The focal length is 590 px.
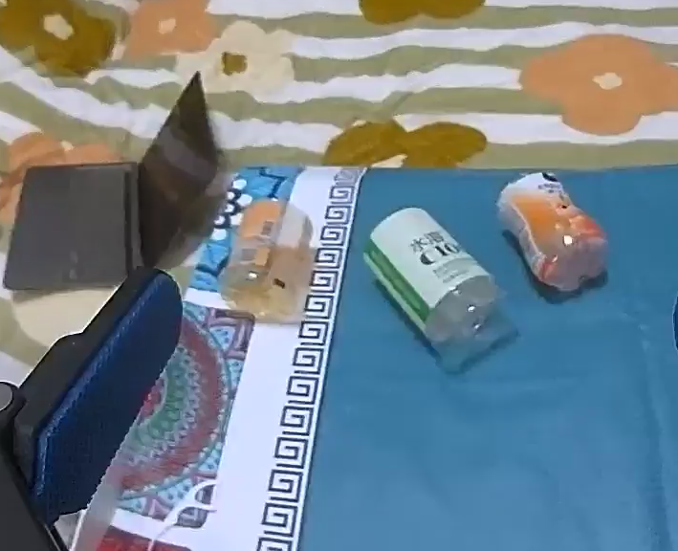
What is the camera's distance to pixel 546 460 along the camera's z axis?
358mm

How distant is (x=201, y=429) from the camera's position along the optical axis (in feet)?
1.363

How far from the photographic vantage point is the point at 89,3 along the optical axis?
1234 mm

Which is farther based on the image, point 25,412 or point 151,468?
point 151,468

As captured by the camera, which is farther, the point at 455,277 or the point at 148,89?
the point at 148,89

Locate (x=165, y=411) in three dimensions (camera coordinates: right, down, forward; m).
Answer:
(-0.128, 0.106, 0.419)

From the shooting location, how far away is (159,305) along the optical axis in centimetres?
11.1

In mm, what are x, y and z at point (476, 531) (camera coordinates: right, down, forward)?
(76, 165, 339)

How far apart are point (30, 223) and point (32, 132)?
25.4 cm

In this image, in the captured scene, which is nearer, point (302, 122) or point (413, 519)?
point (413, 519)

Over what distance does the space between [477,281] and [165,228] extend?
0.571 meters

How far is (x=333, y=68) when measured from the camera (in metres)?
1.016

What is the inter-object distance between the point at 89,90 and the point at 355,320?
0.878 m

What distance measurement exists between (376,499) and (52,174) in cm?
80.1

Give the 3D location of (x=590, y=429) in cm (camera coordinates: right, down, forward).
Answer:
(16.0, 11.2, 36.4)

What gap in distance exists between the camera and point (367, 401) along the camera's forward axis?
411mm

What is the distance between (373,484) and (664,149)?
661mm

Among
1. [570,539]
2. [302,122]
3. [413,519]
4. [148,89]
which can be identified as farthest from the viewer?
[148,89]

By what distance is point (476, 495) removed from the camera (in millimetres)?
354

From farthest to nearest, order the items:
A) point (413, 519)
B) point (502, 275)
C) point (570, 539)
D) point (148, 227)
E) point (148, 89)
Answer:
point (148, 89)
point (148, 227)
point (502, 275)
point (413, 519)
point (570, 539)

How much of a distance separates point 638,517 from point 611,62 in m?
0.827

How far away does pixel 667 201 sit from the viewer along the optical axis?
18.37 inches

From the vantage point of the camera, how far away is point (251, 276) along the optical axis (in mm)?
431
